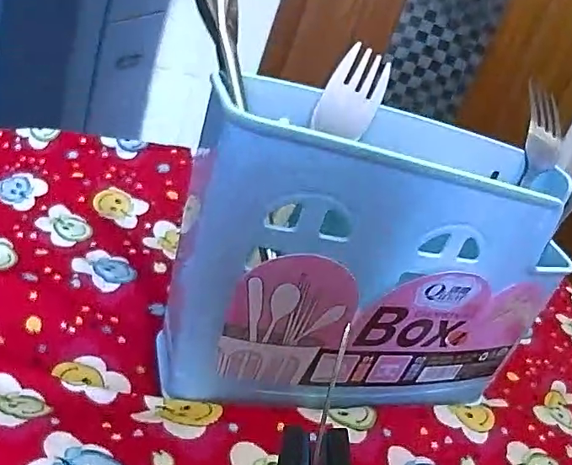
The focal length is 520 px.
Q: I need to know if the point at (431, 264) is closer than 9 centimeters to the camera. Yes or no?
A: no
Q: Guess how far the point at (322, 368) is from the lens. Answer in cm. Roughly is fine.
A: roughly 22 centimeters
Q: Find out if the point at (185, 76) is farther than 300 centimeters from the camera
Yes or no?
A: no
Q: nearer the camera? the point at (49, 95) or the point at (295, 162)
A: the point at (295, 162)
Q: The point at (431, 264) and the point at (295, 162): distance? Answer in cm. Roughly is fine.
A: roughly 7 centimeters
Q: From the point at (118, 379), how far is the point at (322, 368)? Answer in cm. Roughly is fine.
A: roughly 10 centimeters
Q: How far apart are the point at (185, 76) and the point at (49, 95) in real space, point to point? Answer in cm. Roughly is fine.
A: roughly 60 centimeters
Q: Range to the point at (118, 379)? Answer in cm. Roughly is fine.
A: roughly 23 centimeters
